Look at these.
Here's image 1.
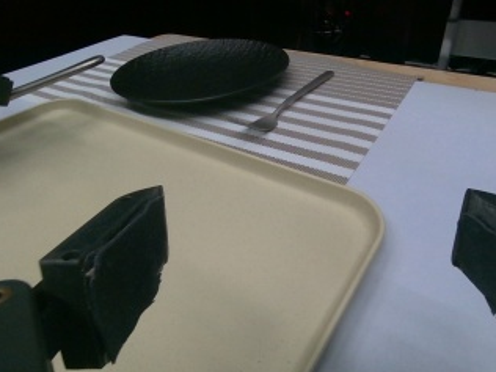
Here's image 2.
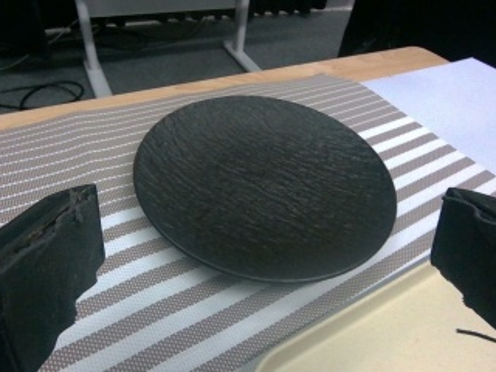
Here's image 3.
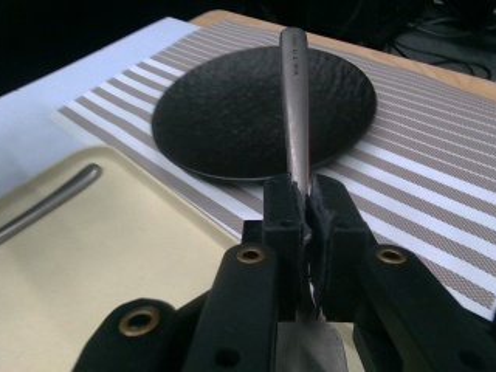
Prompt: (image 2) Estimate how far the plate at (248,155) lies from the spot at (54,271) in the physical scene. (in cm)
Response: 24.1

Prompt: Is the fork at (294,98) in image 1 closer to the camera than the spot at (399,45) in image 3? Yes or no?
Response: Yes

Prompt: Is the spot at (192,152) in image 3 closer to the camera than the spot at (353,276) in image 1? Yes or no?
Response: No

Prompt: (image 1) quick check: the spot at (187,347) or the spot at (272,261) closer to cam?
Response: spot at (187,347)

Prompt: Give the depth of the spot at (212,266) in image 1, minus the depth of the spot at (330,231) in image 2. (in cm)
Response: -5.0

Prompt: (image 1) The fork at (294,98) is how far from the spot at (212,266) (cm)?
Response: 22.3

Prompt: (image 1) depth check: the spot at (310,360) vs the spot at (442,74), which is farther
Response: spot at (442,74)

